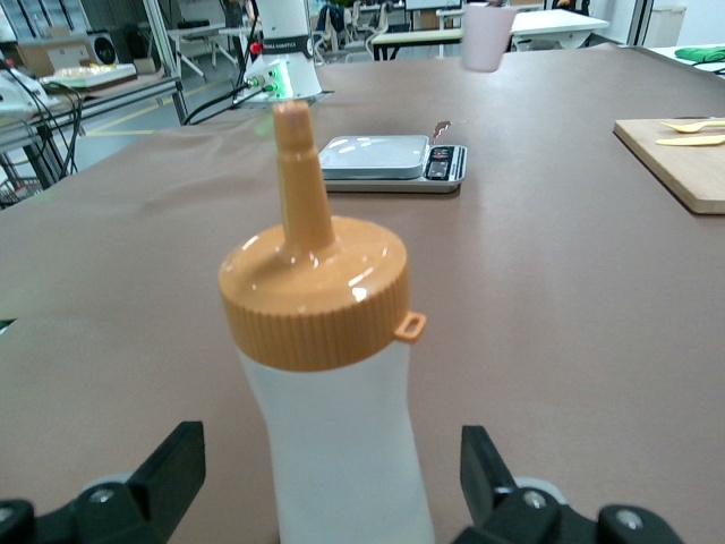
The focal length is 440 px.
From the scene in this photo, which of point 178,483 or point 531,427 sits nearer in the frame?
point 178,483

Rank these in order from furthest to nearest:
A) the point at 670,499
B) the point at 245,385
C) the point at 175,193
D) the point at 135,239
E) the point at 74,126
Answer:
1. the point at 74,126
2. the point at 175,193
3. the point at 135,239
4. the point at 245,385
5. the point at 670,499

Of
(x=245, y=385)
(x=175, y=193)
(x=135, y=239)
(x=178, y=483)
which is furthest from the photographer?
(x=175, y=193)

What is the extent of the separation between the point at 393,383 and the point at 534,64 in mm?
1505

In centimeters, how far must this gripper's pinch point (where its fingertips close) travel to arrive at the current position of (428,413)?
11.9

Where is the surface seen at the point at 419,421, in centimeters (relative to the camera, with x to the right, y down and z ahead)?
(3.3, 8.9, 26.4)

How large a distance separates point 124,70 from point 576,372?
2.05m

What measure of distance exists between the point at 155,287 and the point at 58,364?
10.6 cm

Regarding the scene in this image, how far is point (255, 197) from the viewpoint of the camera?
0.58 meters

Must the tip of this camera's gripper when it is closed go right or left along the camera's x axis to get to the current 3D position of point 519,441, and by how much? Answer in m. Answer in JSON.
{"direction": "right", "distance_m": 0.098}

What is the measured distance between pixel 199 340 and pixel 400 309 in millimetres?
272

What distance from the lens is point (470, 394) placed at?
27.7 centimetres

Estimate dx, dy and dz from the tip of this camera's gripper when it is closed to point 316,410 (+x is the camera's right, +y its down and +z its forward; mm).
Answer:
(-2, -23, -46)

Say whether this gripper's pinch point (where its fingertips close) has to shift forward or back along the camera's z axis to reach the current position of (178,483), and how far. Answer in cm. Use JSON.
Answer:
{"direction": "back", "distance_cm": 3.5}

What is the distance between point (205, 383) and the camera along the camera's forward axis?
0.30 meters

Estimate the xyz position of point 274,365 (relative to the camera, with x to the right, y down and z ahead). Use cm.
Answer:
(-2.3, 2.3, 11.0)

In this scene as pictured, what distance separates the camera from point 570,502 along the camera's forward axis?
0.708 ft

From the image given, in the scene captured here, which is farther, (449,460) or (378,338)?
(449,460)

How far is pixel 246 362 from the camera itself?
11.8 centimetres

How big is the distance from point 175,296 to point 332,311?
34.0 cm

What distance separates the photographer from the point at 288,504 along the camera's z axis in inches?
6.02

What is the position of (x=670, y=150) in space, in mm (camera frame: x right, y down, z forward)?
(404, -164, 576)

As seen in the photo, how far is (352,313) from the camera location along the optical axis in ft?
0.34

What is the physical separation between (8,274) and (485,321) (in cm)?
48.6

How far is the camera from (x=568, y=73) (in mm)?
1186

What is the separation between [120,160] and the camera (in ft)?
2.59

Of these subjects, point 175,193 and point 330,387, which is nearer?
point 330,387
